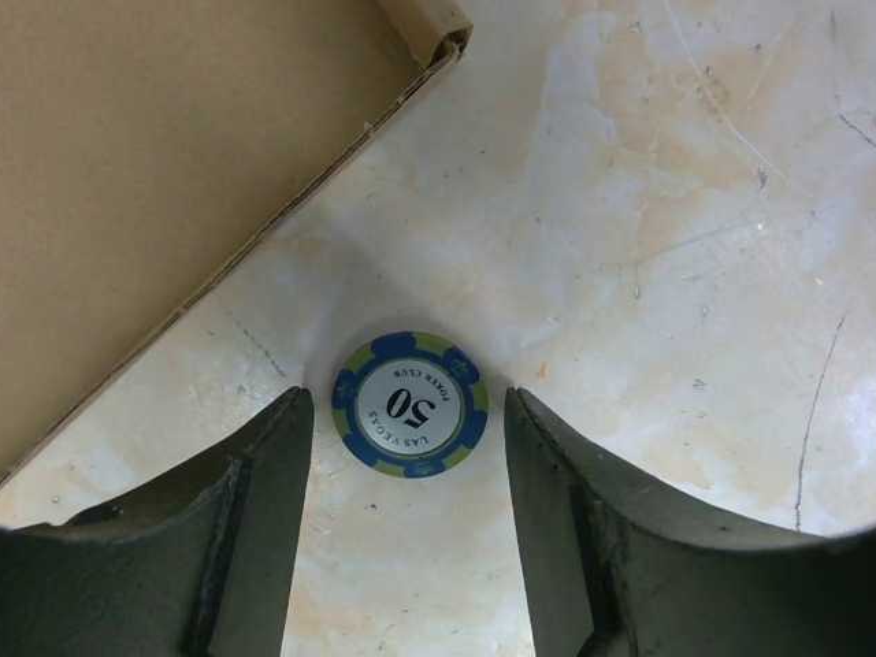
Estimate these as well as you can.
Input: With the least rotation, the arm should get the box at (75,144) off the edge of the image. Should the camera yaw right or left?
Output: right
Input: After spinning the image a half circle, would the box at (75,144) lie right or left of centre?
Output: right
